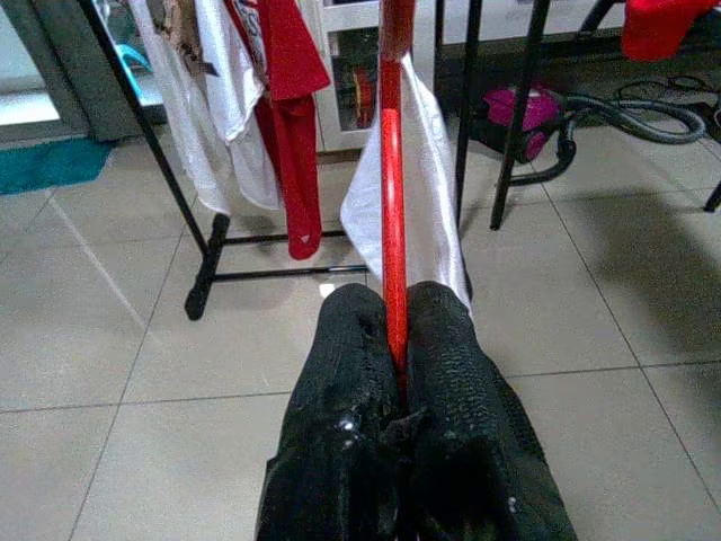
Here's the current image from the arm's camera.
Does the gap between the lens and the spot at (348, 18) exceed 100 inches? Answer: No.
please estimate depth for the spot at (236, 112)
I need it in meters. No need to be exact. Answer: 0.71 meters.
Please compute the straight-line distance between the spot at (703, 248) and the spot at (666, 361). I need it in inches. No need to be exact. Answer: 14 inches.
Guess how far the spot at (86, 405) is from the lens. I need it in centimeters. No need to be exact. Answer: 96 centimeters.
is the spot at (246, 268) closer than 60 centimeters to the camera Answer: No.
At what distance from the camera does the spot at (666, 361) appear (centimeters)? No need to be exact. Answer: 90 centimeters.
